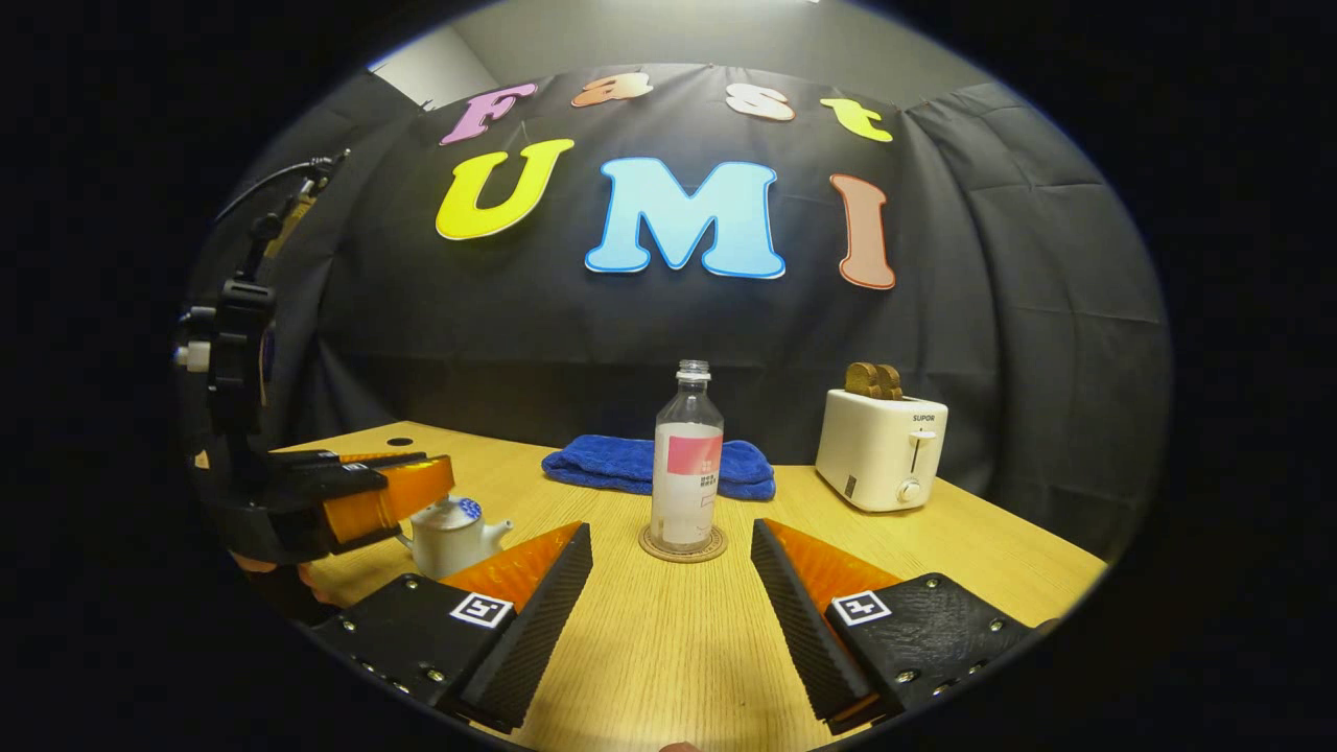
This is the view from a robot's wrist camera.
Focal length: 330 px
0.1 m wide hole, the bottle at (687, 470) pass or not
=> Yes
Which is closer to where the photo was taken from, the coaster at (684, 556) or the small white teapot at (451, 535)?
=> The small white teapot sits closer.
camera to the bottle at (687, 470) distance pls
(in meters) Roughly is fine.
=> It's about 0.25 m away.
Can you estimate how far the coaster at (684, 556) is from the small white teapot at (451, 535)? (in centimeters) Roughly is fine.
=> It's about 20 cm.
